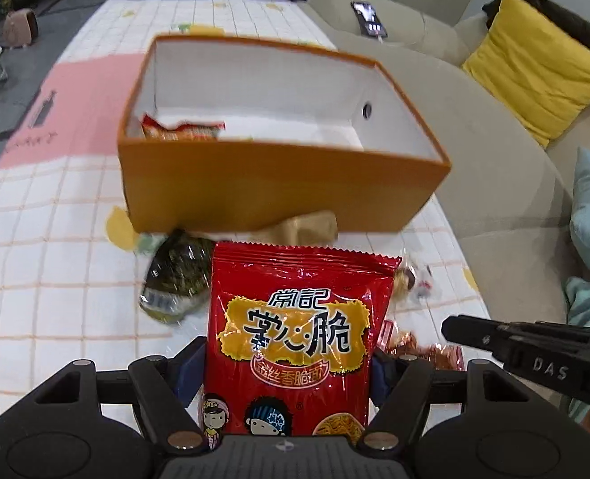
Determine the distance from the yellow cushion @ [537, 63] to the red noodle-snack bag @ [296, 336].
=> approx. 106.2 cm
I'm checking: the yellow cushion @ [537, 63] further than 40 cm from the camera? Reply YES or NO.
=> YES
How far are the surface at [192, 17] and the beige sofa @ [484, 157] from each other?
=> approx. 70.2 cm
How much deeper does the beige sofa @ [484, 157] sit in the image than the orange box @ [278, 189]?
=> approx. 29.6 cm
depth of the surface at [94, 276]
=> approx. 25.5 cm
